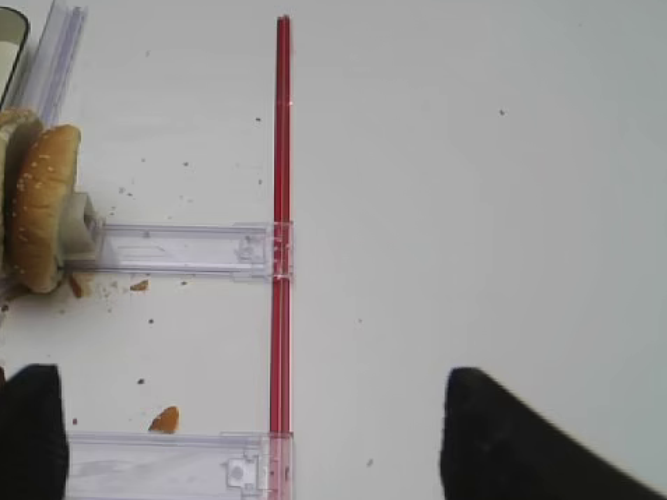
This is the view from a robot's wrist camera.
Q1. If the camera had to dodge the unpatched bun @ (x=7, y=136), which way should it dodge, right or left?
A1. right

Q2. Suppose two copies of the unpatched bun @ (x=7, y=136) slid sideways at the same speed in opposite directions. Which way, left or right, is the one that exits the photo last going?
A2. right

Q3. After turning this image 90 degrees to the right, is the plain sesame bun @ (x=45, y=187) in the bottom or top half?
A3. top

